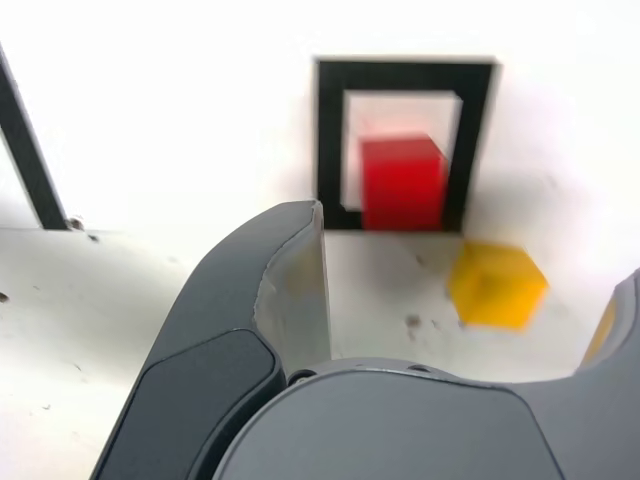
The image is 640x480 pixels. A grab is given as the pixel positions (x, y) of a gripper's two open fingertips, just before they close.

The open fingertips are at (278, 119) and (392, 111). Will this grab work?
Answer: No

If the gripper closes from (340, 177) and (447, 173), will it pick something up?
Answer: Yes

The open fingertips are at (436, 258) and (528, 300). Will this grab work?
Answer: Yes

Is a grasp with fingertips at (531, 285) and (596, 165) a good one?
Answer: No

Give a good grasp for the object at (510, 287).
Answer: [[454, 321], [519, 223]]

